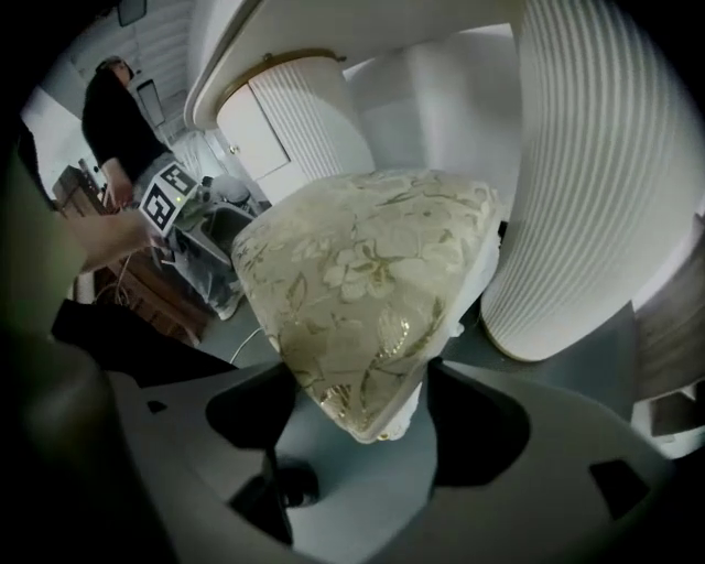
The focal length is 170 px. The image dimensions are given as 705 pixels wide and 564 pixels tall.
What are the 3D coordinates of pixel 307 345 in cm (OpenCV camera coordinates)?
(-2.6, 3.5, 8.3)

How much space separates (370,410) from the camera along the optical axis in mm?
62

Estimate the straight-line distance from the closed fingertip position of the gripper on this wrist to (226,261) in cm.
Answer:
21.6

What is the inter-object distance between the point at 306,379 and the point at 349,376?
0.022 m

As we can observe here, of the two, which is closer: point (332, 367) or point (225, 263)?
point (332, 367)

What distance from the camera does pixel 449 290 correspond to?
0.079 metres

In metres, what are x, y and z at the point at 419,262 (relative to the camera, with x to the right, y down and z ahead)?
(0.034, -0.010, 0.089)

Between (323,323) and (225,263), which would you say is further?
(225,263)

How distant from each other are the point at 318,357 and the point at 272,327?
3.9 centimetres

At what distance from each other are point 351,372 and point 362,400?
0.013 meters

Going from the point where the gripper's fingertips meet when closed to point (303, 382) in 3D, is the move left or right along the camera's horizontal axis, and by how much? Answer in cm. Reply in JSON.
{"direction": "left", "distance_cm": 2.0}

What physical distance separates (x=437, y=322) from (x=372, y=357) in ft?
0.114

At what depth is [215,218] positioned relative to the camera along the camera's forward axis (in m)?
0.230

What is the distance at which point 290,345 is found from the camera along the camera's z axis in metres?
0.086

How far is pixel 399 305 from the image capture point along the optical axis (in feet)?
0.261

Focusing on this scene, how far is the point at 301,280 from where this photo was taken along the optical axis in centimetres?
10.2

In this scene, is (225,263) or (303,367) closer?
(303,367)

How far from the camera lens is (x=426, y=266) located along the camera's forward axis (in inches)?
3.40

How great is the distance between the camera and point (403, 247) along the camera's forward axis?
9.5 centimetres

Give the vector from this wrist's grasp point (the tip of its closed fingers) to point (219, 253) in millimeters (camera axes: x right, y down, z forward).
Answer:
(-189, -90, 90)

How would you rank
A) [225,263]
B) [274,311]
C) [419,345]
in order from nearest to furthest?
[419,345] → [274,311] → [225,263]

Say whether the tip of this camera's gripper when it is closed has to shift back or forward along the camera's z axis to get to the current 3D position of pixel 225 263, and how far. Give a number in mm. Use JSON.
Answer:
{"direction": "forward", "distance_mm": 92}

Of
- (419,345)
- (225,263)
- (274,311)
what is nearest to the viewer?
(419,345)

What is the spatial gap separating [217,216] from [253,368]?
1.010ft

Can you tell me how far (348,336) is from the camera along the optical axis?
0.079m

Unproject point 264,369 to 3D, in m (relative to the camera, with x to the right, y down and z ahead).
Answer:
(-0.040, 0.039, 0.062)

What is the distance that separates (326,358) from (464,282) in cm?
8.2
